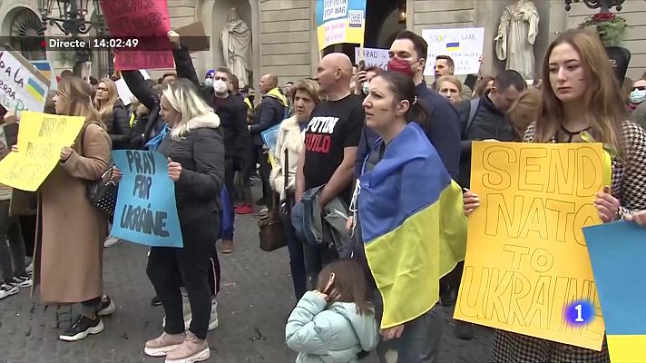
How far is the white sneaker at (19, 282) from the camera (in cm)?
611.1
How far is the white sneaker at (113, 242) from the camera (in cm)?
781.6
